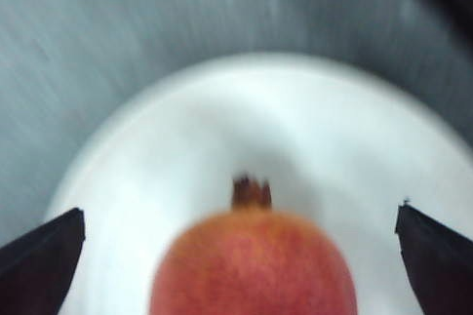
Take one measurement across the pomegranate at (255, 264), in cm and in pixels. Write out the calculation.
Actual size ≈ 6.5 cm
Opposite edges: (161, 264), (345, 264)
Size in the image = 345 - 161 = 184 px
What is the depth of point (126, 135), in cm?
20.1
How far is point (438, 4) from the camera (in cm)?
20.2
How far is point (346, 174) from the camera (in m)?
0.200
